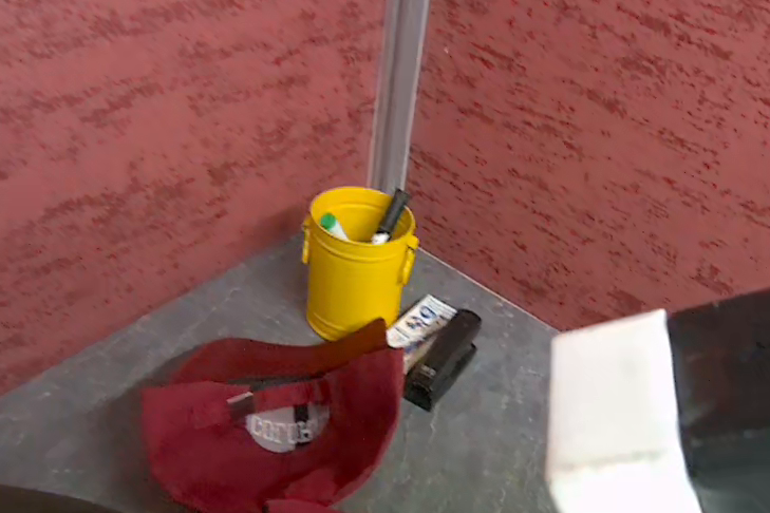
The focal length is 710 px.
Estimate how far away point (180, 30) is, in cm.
56.8
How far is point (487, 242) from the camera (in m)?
0.875
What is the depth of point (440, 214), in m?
0.899
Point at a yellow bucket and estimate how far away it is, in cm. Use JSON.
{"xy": [358, 273], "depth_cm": 65.5}
